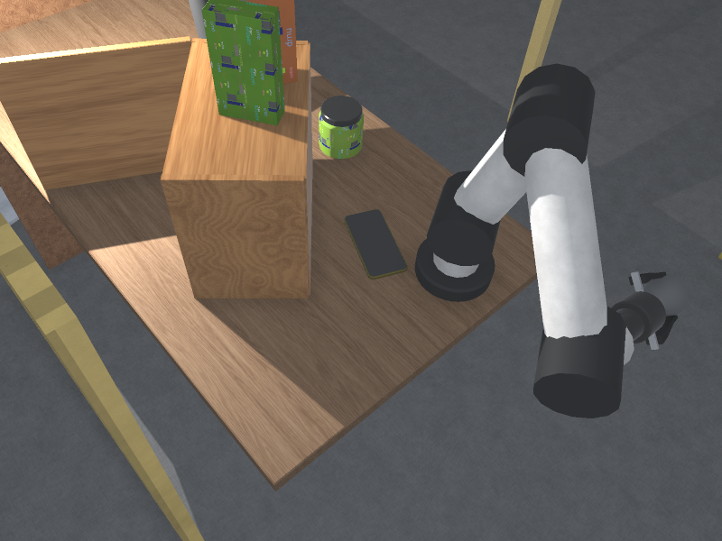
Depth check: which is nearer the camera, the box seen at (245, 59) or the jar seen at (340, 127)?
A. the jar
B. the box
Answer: B.
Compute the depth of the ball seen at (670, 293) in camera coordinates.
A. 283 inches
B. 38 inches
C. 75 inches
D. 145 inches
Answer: B.
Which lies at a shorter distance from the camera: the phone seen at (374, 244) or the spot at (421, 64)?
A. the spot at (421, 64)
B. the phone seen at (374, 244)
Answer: B.
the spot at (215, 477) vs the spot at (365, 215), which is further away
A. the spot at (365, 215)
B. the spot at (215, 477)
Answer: B.
